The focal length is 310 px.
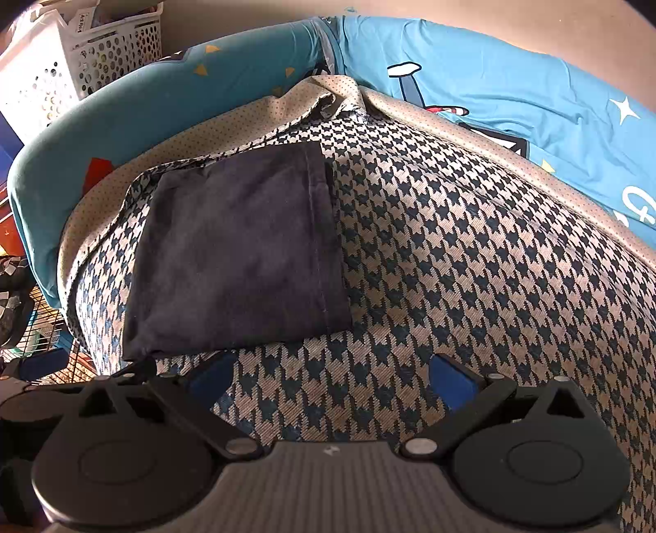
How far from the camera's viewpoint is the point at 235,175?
0.28m

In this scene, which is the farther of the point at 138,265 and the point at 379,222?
the point at 379,222

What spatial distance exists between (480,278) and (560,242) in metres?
0.11

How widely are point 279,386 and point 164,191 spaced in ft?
0.78

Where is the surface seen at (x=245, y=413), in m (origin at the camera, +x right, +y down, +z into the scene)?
(-0.057, 0.086, 0.186)

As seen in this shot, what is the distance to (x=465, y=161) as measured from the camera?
1.149 ft

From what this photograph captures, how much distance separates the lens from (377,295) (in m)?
0.24

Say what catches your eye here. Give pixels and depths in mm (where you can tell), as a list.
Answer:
- dark navy cloth [242,254]: 229 mm
- blanket [471,245]: 266 mm
- white perforated basket [78,61]
- bright blue sheet [512,90]: 298 mm

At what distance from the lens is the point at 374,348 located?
0.21 m

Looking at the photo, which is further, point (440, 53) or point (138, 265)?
point (440, 53)

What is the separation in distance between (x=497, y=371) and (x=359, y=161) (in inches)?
10.47

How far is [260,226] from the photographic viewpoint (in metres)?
0.24

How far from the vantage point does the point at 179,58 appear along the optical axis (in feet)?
0.97

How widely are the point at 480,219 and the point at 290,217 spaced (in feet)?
0.61

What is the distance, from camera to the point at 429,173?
312 mm

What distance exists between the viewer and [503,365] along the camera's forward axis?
20.1 cm

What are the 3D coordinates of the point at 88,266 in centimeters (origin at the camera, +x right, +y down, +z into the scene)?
(-28.4, -2.0, 27.4)

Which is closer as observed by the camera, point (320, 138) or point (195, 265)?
point (195, 265)
